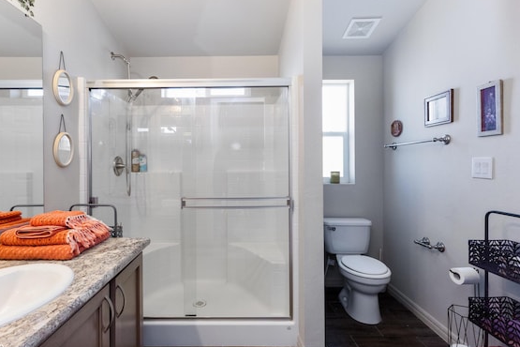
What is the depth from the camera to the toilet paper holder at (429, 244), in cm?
184.2
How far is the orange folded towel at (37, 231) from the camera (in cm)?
104.6
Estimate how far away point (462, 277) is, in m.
1.39
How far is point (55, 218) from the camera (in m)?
1.12
